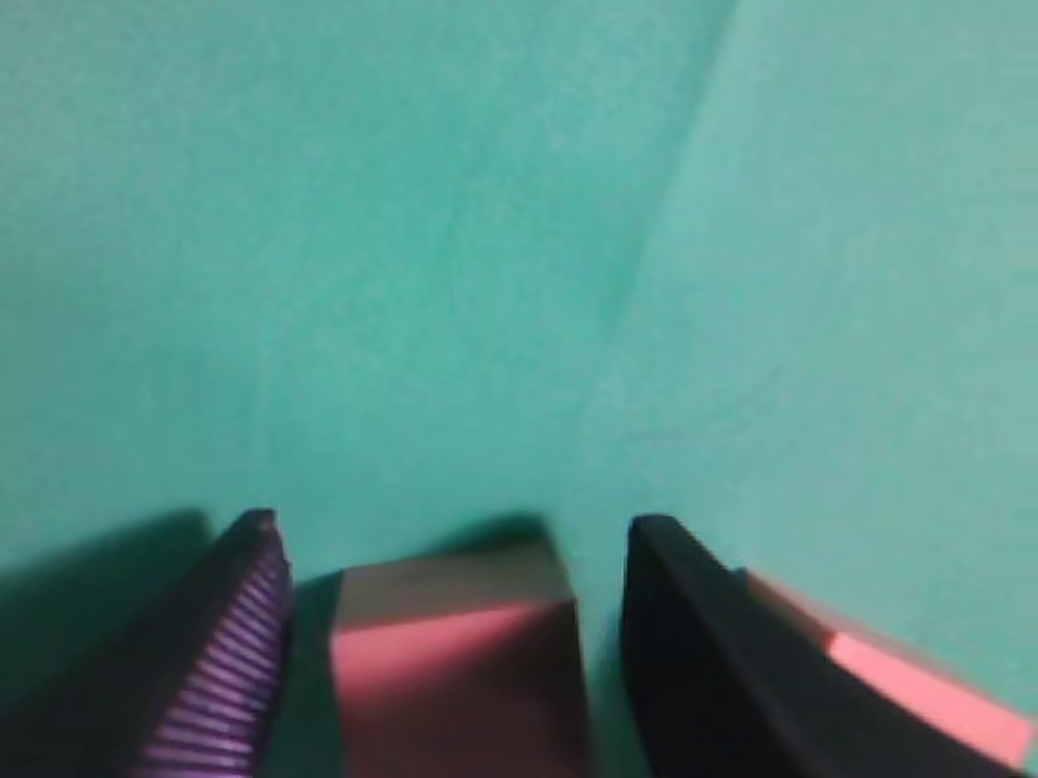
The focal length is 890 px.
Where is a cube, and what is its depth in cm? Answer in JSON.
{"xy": [457, 671], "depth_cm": 10.7}
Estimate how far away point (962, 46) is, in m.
0.141
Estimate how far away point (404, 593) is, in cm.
11.5
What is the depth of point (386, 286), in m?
0.138
